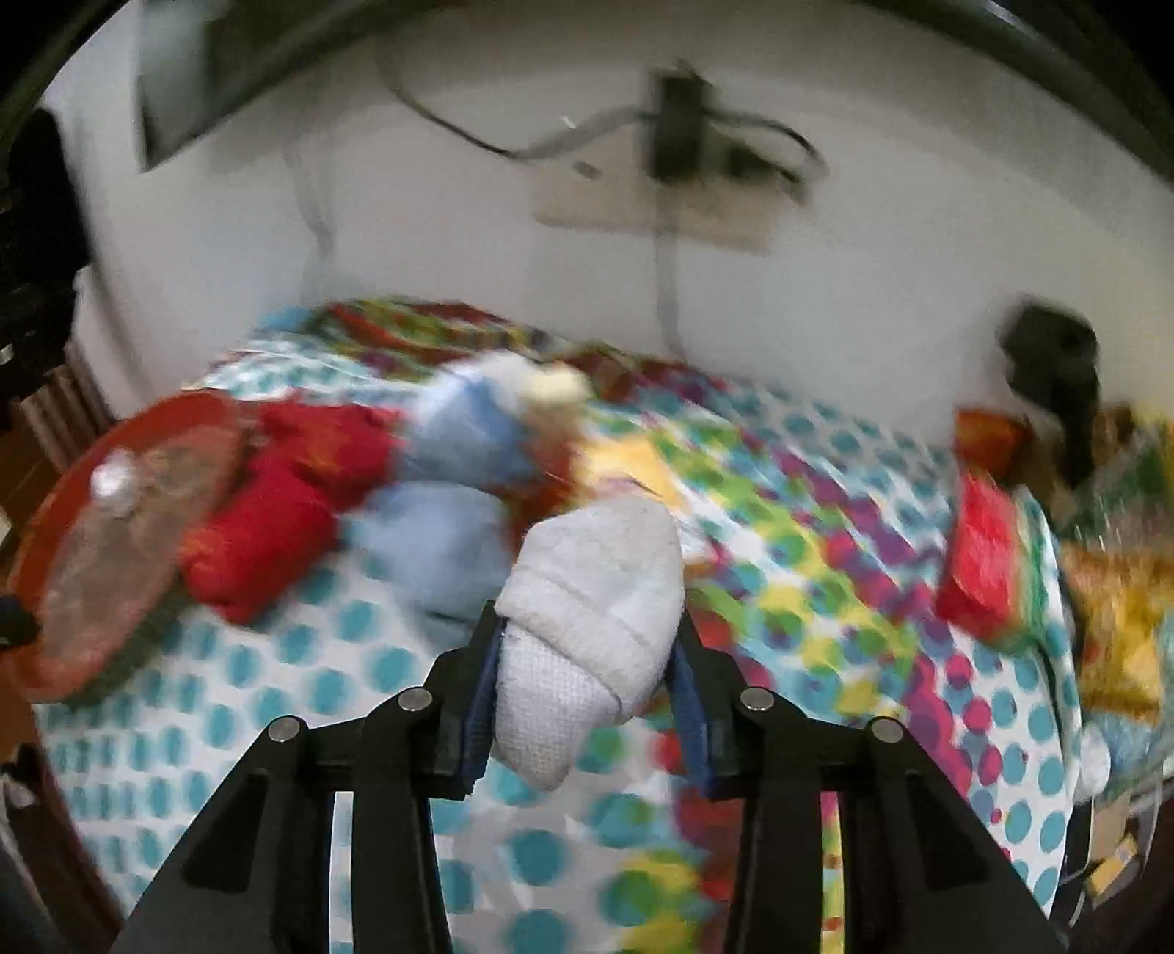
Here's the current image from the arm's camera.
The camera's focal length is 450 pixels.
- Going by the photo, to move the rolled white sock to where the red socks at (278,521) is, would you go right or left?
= left
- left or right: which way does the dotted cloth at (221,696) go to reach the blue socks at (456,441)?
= right
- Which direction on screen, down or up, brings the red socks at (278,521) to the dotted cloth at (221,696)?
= down
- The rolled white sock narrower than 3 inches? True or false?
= True.
